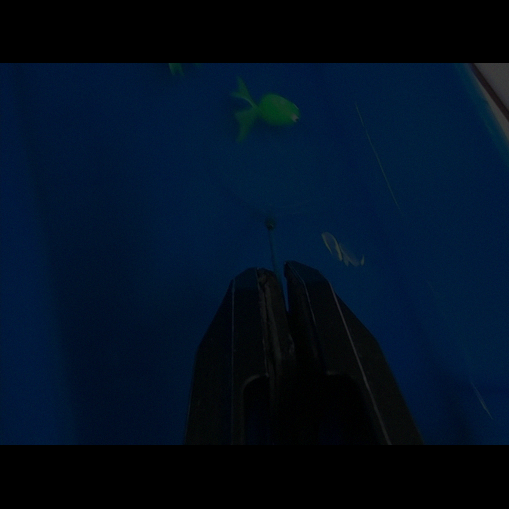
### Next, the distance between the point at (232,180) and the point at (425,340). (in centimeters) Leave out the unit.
12.1

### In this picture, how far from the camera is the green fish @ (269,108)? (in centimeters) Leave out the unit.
15.6

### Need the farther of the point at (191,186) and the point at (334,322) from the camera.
point at (191,186)

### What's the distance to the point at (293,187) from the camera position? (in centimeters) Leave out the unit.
15.7

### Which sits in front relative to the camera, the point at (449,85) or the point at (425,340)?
point at (449,85)

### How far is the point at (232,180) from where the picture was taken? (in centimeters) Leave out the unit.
14.9

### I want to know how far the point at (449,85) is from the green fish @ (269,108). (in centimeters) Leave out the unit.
7.9

